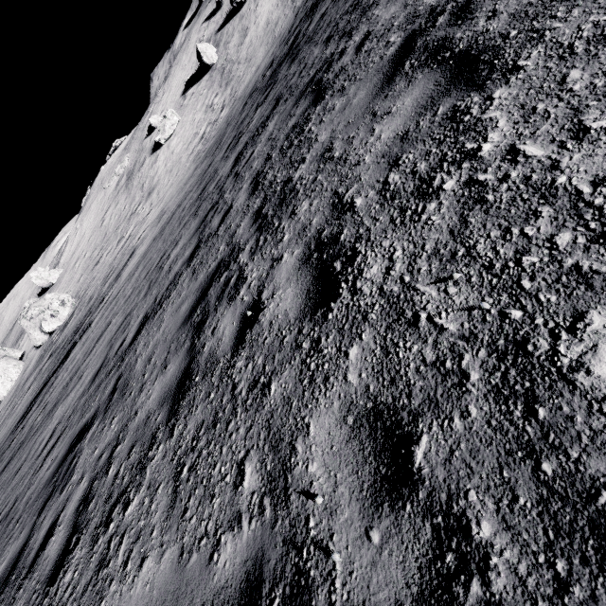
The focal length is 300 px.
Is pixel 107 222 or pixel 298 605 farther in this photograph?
pixel 107 222

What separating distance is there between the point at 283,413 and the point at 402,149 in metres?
2.39

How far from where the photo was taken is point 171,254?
29.6 ft

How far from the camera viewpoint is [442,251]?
1.75 metres

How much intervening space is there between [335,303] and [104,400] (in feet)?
18.2

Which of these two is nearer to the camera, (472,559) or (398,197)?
(472,559)

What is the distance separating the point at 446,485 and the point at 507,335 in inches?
25.7

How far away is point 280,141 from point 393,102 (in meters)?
3.52

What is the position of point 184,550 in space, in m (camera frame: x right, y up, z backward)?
(-0.79, -1.64, -2.00)

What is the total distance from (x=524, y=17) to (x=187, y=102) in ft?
132

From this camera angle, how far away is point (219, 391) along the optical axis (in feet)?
9.09

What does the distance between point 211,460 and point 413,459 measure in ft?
5.36

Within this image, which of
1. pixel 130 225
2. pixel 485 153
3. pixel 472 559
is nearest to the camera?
pixel 472 559

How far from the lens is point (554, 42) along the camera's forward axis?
199 cm

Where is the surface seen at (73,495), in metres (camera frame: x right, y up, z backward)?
(-3.10, -2.60, -4.09)

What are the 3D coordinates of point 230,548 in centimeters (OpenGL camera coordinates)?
(-42, -141, -174)

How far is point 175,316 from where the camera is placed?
5.12 metres

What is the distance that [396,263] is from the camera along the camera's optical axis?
6.48ft

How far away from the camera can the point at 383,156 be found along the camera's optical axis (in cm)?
282

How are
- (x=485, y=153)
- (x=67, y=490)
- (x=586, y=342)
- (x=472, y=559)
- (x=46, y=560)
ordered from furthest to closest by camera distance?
(x=67, y=490), (x=46, y=560), (x=485, y=153), (x=586, y=342), (x=472, y=559)

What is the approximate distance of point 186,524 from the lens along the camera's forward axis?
2.13 meters

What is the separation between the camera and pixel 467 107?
2.30 meters
